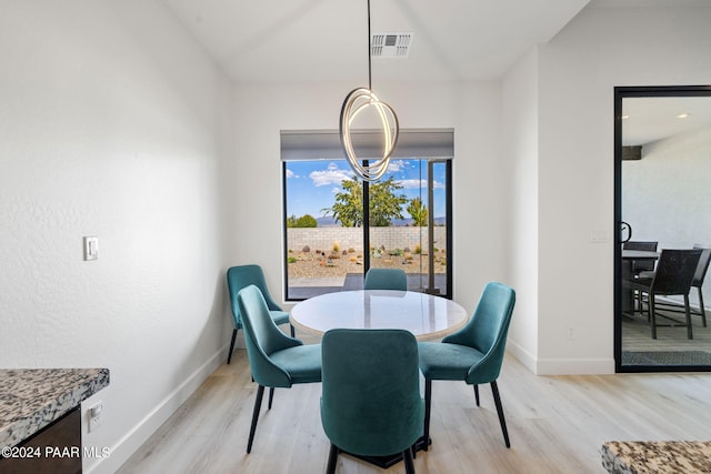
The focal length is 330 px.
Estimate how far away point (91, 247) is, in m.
1.580
